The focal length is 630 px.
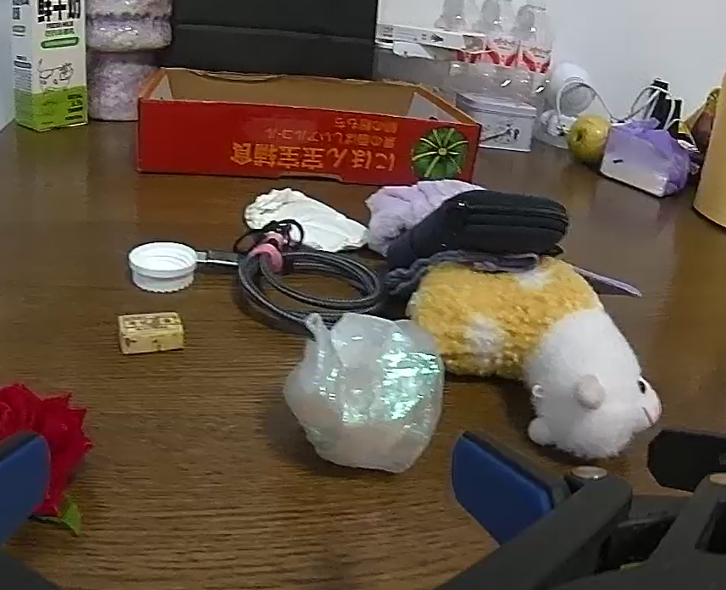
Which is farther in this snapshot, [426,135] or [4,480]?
[426,135]

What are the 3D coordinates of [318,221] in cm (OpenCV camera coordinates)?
(-3.2, -5.4, 46.2)

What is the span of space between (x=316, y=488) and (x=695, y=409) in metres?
0.230

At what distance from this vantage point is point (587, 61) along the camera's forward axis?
0.966 meters

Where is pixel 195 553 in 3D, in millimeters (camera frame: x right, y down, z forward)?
(-55, 90, 201)

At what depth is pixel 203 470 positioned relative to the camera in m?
0.239

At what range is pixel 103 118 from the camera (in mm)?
724

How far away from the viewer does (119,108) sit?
722mm

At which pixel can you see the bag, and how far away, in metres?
[363,393], 0.225 metres

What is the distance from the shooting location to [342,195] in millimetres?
562

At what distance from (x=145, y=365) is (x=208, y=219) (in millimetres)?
203

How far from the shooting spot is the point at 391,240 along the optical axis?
428 millimetres

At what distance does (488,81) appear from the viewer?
89.0cm

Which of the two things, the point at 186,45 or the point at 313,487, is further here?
the point at 186,45

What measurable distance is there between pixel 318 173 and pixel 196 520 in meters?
0.418

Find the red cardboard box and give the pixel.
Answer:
(304, 138)

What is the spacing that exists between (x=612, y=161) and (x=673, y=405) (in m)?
0.543

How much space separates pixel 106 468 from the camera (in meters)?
0.227

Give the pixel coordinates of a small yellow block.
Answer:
[151, 331]

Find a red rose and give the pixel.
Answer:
(18,427)

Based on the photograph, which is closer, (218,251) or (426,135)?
(218,251)
